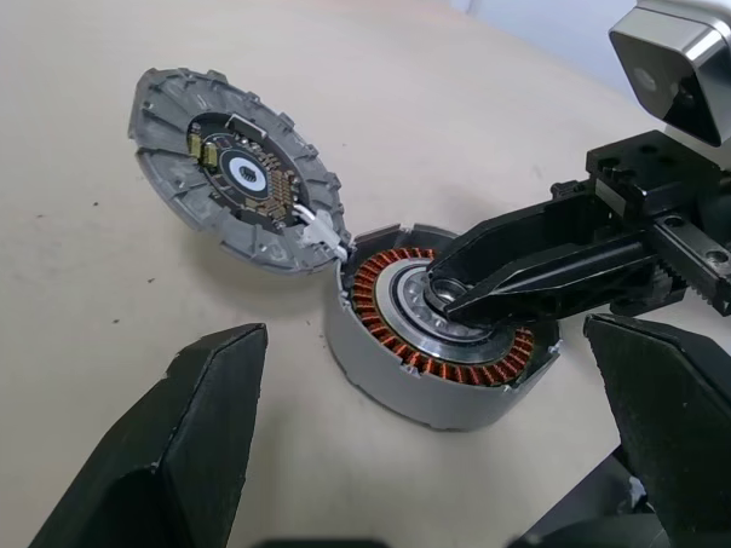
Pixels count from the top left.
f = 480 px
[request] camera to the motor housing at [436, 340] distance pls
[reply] about 161 mm
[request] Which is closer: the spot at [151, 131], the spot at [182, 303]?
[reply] the spot at [151, 131]
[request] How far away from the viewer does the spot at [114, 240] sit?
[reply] about 192 mm
